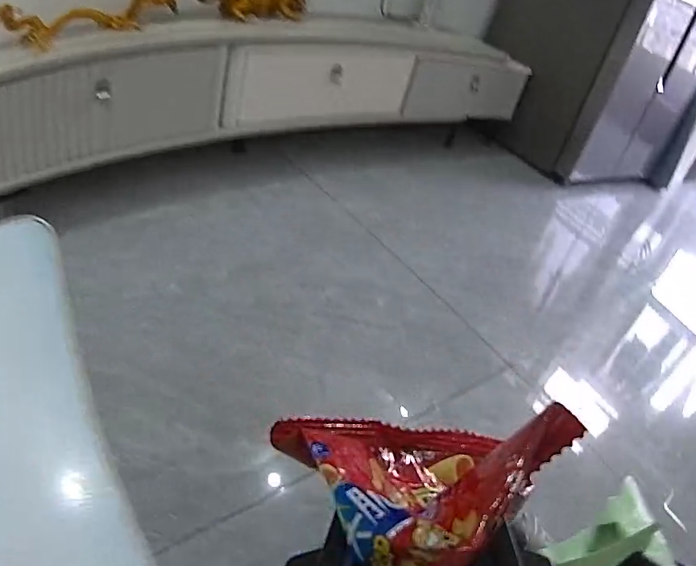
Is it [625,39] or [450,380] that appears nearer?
[450,380]

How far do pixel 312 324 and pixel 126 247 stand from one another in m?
0.471

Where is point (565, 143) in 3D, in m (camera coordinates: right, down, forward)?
(0.808, -0.570, 1.734)

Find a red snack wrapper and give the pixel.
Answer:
(418, 509)

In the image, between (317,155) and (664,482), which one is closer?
(664,482)

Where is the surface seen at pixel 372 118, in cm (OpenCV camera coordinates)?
(6.4, -52.8, 152.0)

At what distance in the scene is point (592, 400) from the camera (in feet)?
3.068

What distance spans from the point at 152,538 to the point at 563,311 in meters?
1.045

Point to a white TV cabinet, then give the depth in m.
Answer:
(234, 81), 1.182 m

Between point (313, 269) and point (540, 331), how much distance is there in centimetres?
53.5

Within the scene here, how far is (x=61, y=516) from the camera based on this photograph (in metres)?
0.164

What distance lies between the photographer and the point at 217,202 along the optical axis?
48.41 inches

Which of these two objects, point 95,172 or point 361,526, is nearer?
point 361,526

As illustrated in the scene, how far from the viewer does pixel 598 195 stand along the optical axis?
1.908 m

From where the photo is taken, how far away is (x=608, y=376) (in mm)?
1008

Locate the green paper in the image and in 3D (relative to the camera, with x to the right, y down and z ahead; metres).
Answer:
(603, 538), at (0.107, 0.105, 0.167)

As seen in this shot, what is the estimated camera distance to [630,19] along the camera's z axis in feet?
4.496

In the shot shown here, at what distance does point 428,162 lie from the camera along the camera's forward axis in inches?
66.09

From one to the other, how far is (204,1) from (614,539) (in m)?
1.425

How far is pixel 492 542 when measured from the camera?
0.086 m
